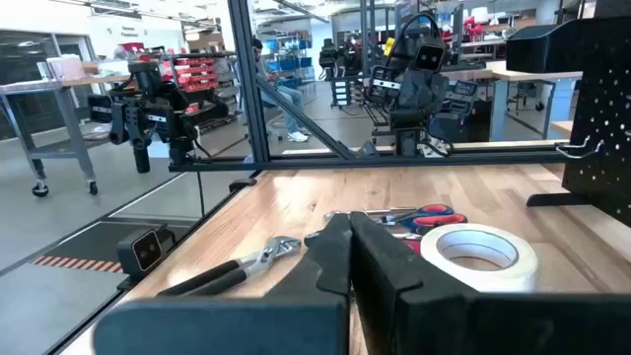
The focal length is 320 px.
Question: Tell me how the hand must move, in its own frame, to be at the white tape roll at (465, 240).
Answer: Right 6.6in, down 5.7in and forward 9.0in

